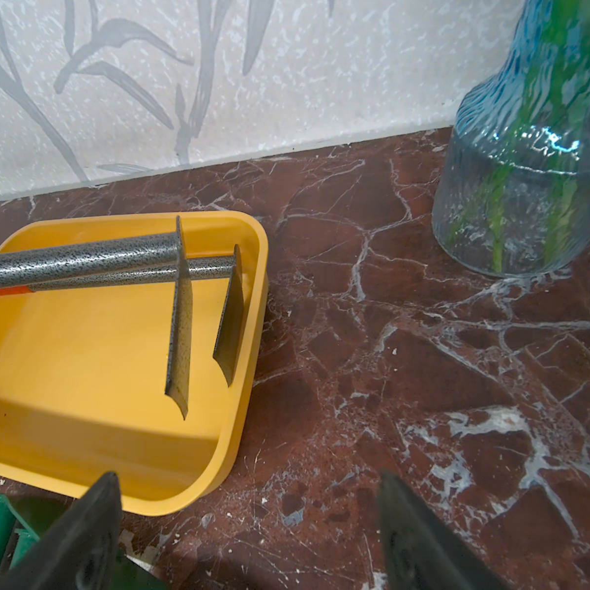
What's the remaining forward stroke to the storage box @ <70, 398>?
21 cm.

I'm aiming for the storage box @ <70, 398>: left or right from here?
Left.

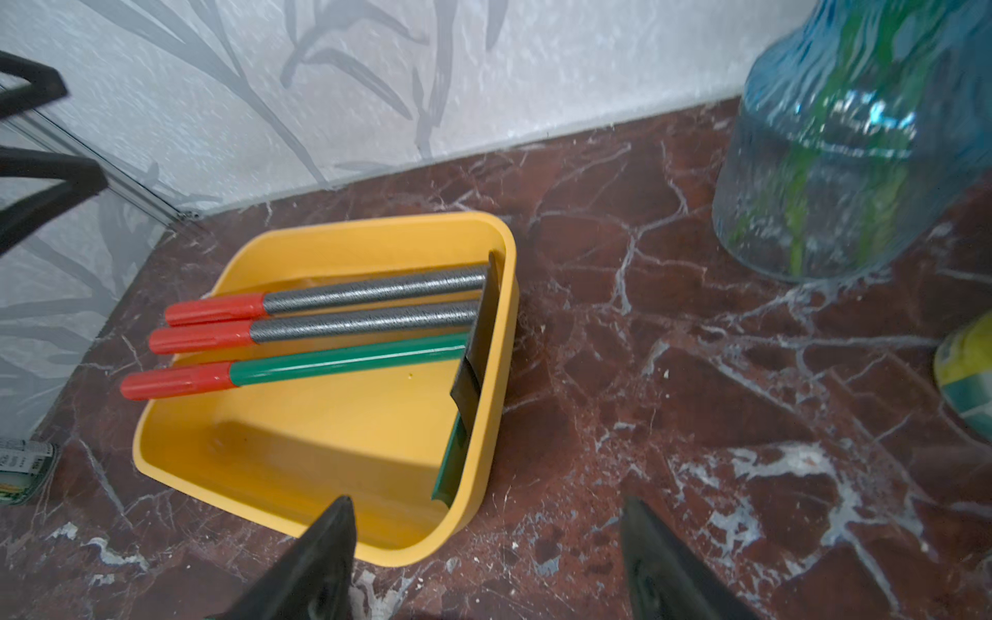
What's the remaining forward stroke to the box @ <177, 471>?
15 cm.

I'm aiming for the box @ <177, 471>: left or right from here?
Left.

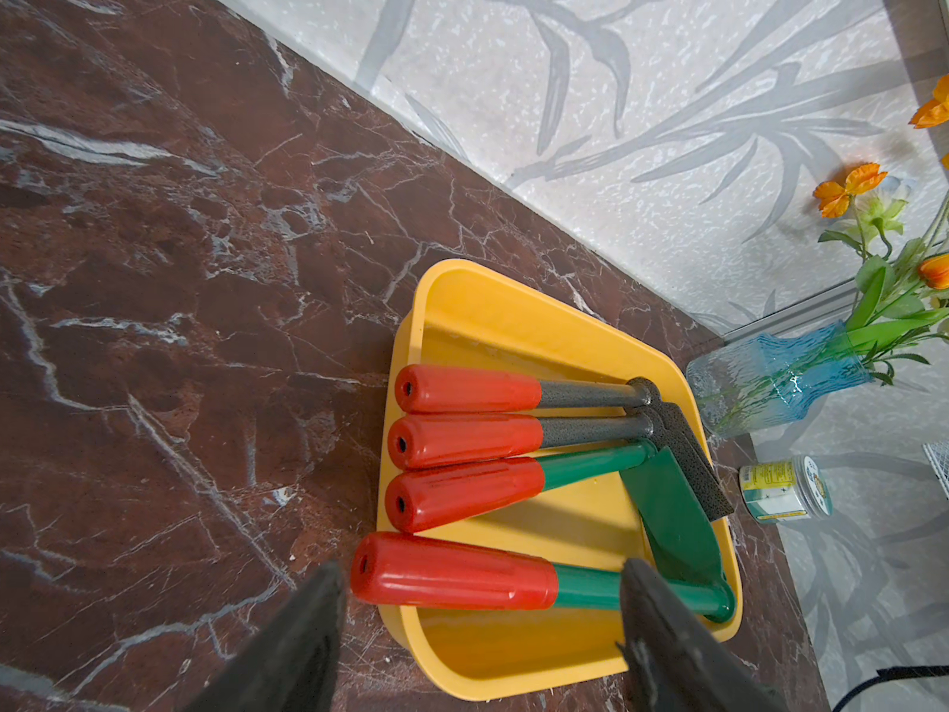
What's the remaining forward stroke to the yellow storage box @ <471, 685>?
4 cm.

